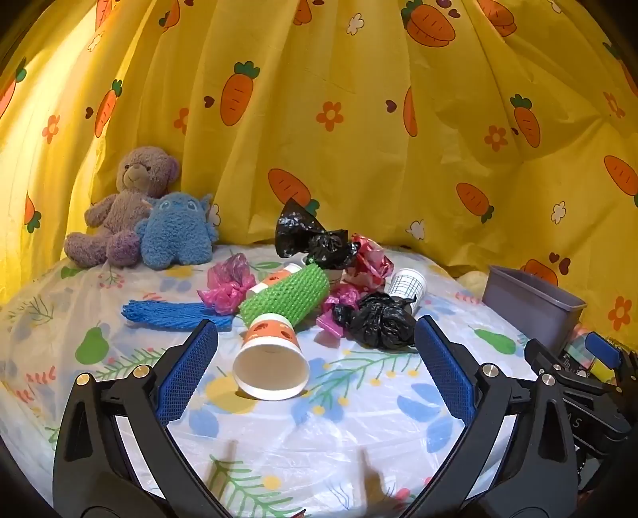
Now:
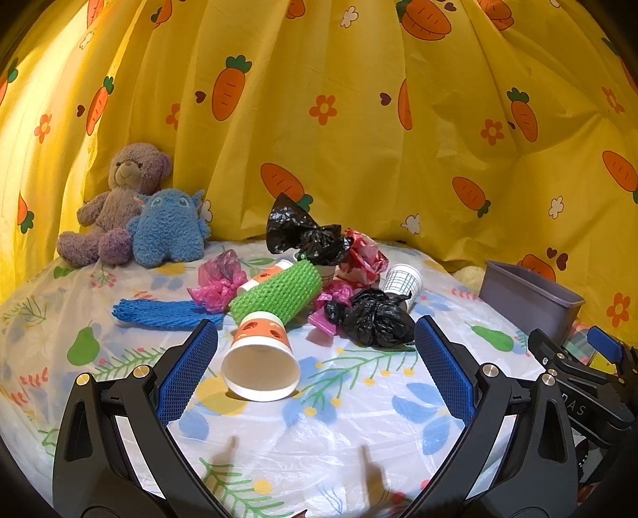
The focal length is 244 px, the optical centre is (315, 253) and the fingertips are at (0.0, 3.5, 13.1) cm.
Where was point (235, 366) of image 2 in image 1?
[246, 366]
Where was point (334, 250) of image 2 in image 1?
[341, 254]
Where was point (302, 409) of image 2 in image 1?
[311, 407]
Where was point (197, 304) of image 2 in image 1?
[206, 306]
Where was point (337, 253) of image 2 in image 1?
[345, 258]
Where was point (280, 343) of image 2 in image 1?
[290, 343]
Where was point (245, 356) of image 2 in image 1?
[256, 356]
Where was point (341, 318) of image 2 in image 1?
[348, 320]
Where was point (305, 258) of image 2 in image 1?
[313, 262]
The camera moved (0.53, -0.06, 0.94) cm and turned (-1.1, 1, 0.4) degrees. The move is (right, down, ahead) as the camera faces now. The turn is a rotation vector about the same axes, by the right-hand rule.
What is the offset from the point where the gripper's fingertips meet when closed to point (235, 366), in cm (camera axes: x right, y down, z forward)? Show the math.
Match in image 1: (246, 366)
Lens distortion: too large to triangulate
Depth ~ 18.9 cm
Right of the camera ~ -7.0 cm
Down from the camera ~ 9.9 cm
Offset = (right, down, depth) - fingertips = (-7.0, 9.9, 18.9) - (0.0, 3.5, 13.1) = (-7.0, 6.4, 5.8) cm
Between the fingers? no
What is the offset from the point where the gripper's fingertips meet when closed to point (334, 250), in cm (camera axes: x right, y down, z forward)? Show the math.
Match in image 1: (341, 254)
Lens distortion: small
With the camera's turn undone = (341, 254) rotated by (1.1, -1, -0.4) degrees = (337, 249)
Shift in x = 337 - 334 = 3 px, too small to triangulate
Depth ~ 31.9 cm
Right of the camera = (x - centre x) * depth / focal length = (334 - 315) * 31.9 / 244 = 2.5 cm
Down from the camera = (y - centre y) * depth / focal length = (250 - 253) * 31.9 / 244 = -0.4 cm
Offset = (right, down, depth) - fingertips = (2.5, -0.4, 31.9) - (0.0, 3.5, 13.1) = (2.5, -3.9, 18.8) cm
Between the fingers? no
